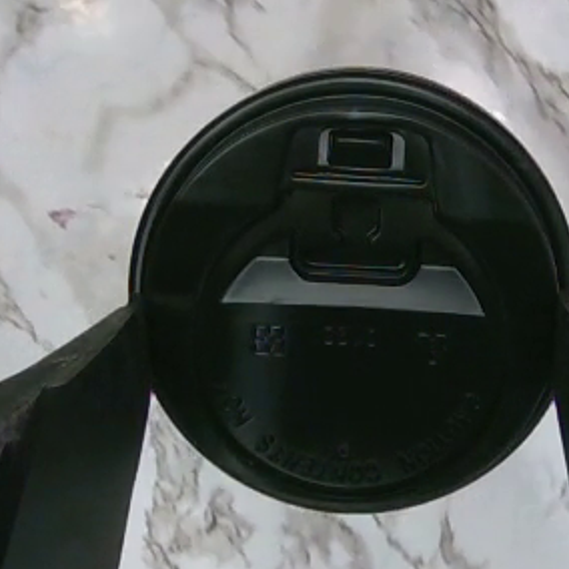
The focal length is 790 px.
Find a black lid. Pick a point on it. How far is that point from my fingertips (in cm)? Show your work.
Where the fingertips would meet: at (354, 324), depth ≈ 14.9 cm
Black lid: at (355, 261), depth ≈ 14.5 cm
Ahead = object depth − fingertip depth = 14.5 − 14.9 = -0.4 cm
Right of the fingertips ≈ 0.0 cm
Down from the fingertips ≈ -1.2 cm
Distance = √(ahead² + right² + down²) = √((-0.4)² + 0.0² + (-1.2)²) = 1.3 cm
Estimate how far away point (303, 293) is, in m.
0.144
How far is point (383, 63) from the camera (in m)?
0.275
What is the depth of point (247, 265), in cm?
14.5
